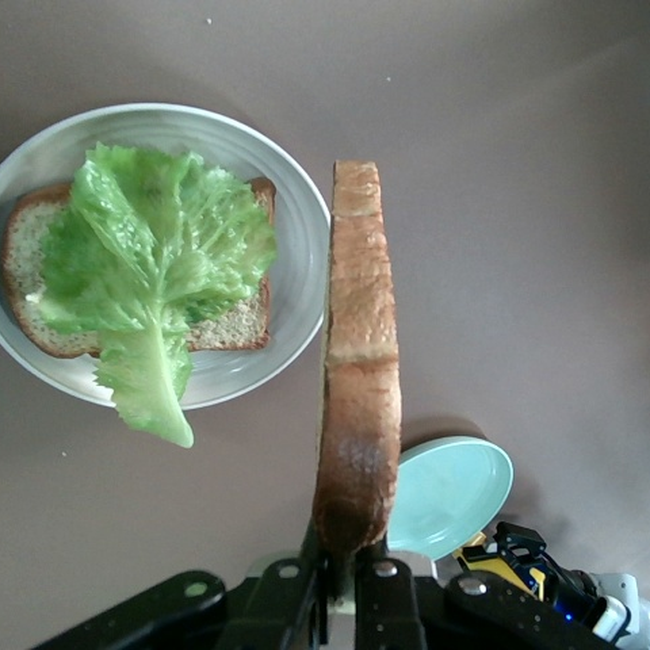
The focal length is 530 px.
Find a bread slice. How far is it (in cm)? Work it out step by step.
Location: (360, 419)
Edge pixels: (324, 358), (397, 363)
Apparent size = √((397 - 324)² + (363 - 358)²) = 73 px
Actual size ≈ 1.7 cm
Depth = focal length × actual size / apparent size = 530 × 1.7 / 73 = 12.3 cm
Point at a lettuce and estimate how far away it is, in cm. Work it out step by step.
Location: (163, 240)
Edge pixels: (99, 383), (199, 156)
Apparent size = √((199 - 99)² + (383 - 156)²) = 248 px
Actual size ≈ 13.7 cm
Depth = focal length × actual size / apparent size = 530 × 13.7 / 248 = 29.3 cm
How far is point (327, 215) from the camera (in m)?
0.321
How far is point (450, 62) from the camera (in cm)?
32.5
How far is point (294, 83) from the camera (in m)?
0.298
